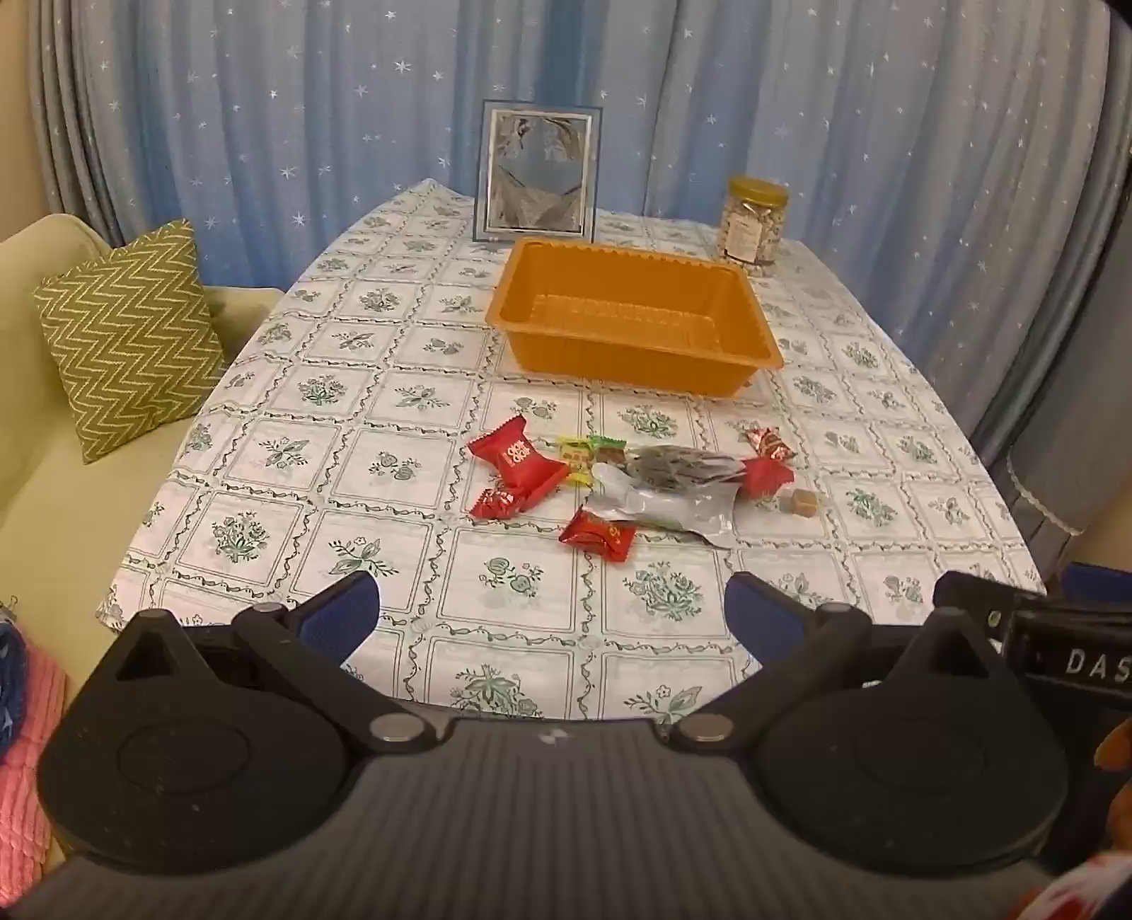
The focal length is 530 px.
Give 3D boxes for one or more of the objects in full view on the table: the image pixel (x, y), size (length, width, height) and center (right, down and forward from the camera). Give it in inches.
1. red candy packet: [612, 541]; [1.8, 1.1, 0.7]; [0.9, 2.0, 14.2] in
2. red candy packet: [492, 503]; [1.3, 0.6, 0.7]; [-2.0, 1.2, 14.6] in
3. silver snack packet: [706, 511]; [4.5, 1.2, 1.0]; [2.8, 1.4, 14.9] in
4. red candy packet: [529, 475]; [2.6, 1.7, 1.2]; [-1.4, 0.0, 15.5] in

